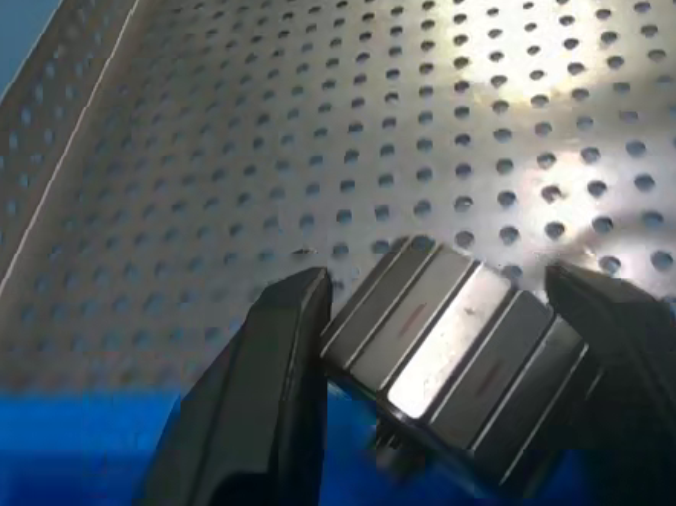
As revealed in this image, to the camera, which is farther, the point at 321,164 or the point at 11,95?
the point at 11,95

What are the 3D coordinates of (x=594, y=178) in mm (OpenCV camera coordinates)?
(87, -25, 199)

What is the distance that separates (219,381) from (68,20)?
1.049 feet

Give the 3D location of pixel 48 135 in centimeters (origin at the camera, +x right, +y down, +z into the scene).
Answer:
(-14.4, -5.9, 30.5)

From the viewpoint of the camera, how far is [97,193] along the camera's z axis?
0.288 m

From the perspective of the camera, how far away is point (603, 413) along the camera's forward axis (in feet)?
0.264

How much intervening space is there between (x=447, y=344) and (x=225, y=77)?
0.804ft

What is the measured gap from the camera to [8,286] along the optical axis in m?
0.275

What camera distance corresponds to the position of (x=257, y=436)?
6.7 centimetres

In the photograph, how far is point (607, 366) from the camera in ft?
0.260

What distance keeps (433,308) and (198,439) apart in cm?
4.0

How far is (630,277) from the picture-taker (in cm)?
17.7

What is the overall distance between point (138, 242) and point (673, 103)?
21.7 centimetres

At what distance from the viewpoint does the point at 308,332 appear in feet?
0.284

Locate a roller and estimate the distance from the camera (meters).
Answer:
(461, 353), 0.088 meters

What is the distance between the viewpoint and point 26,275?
275 mm

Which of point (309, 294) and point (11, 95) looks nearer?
point (309, 294)

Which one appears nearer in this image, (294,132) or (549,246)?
(549,246)
